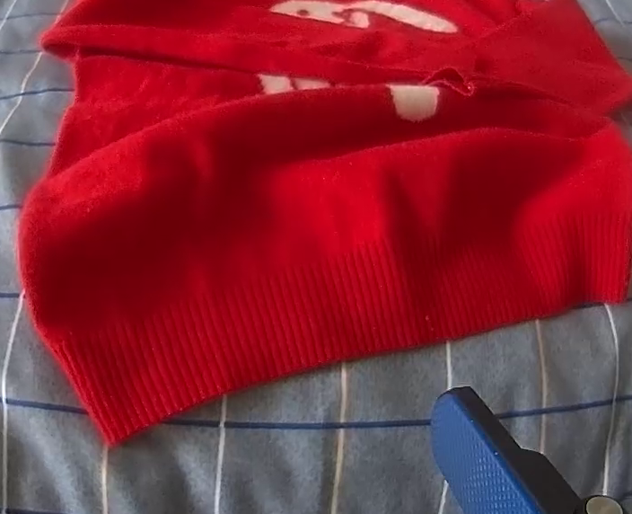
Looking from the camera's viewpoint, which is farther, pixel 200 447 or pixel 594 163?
pixel 594 163

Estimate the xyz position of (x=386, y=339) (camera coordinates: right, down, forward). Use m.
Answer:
(0.031, 0.035, 0.237)

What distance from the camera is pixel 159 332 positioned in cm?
22.1

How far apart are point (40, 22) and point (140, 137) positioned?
21.3 centimetres

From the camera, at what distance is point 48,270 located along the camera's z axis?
8.24 inches

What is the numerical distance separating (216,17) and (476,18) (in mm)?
204

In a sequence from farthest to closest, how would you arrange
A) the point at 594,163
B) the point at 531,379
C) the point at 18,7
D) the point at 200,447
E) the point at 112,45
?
1. the point at 18,7
2. the point at 112,45
3. the point at 594,163
4. the point at 531,379
5. the point at 200,447

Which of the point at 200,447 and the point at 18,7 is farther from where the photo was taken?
the point at 18,7

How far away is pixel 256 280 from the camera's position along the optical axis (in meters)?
0.240

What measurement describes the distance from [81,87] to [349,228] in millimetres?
190

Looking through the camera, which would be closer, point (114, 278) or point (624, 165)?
point (114, 278)

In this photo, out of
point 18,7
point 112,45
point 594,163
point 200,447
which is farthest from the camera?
point 18,7

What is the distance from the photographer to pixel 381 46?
354 mm

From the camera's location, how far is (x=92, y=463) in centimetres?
20.3

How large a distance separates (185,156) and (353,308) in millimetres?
103

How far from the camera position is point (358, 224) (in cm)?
24.9

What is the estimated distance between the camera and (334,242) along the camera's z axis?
251 millimetres

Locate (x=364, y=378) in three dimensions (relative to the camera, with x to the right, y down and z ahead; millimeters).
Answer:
(21, 51, 230)

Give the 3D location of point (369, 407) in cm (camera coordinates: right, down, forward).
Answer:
(2.4, 6.2, 22.6)

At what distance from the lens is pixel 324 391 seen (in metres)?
0.226

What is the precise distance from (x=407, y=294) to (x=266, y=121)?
0.106 m

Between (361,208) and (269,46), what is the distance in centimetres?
13.7

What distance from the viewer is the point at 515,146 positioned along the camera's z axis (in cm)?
27.6
